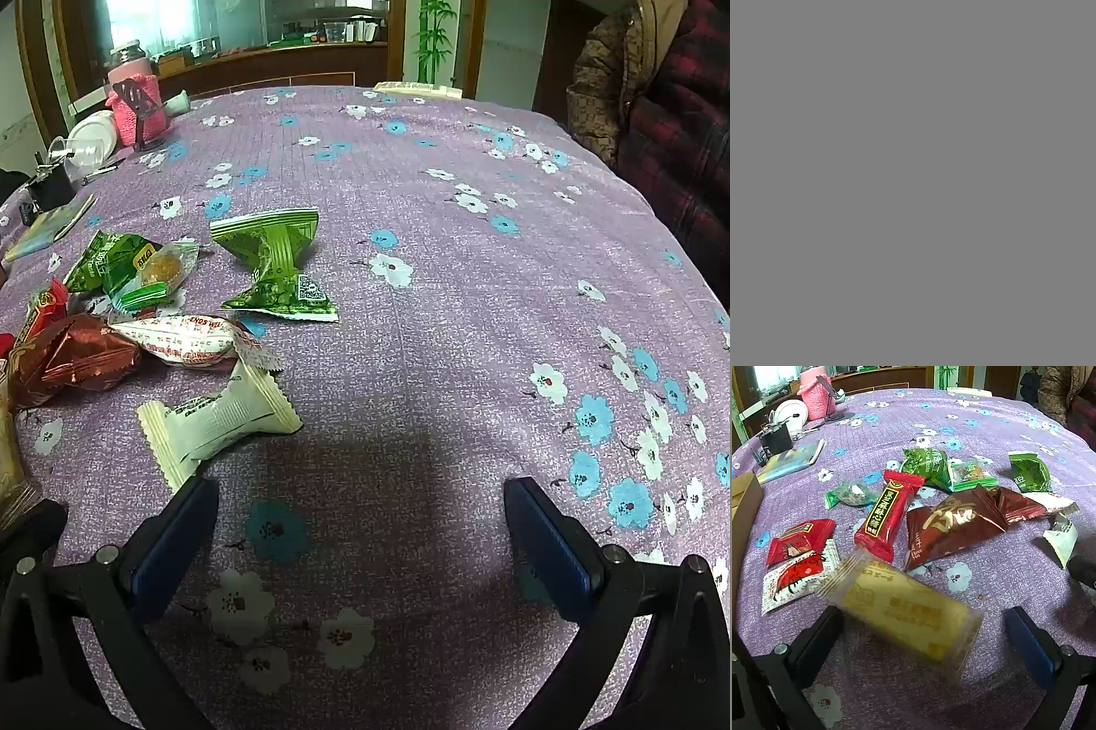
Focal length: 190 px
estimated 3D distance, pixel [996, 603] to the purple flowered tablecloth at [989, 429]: 30.7cm
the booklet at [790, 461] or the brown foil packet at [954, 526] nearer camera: the brown foil packet
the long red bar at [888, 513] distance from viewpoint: 13.2cm
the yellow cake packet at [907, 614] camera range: 9.6cm
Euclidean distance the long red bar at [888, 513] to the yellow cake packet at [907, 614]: 7.0cm
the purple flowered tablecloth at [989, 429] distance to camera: 27.6cm
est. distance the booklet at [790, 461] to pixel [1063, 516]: 34.6cm
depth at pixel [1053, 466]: 21.4cm
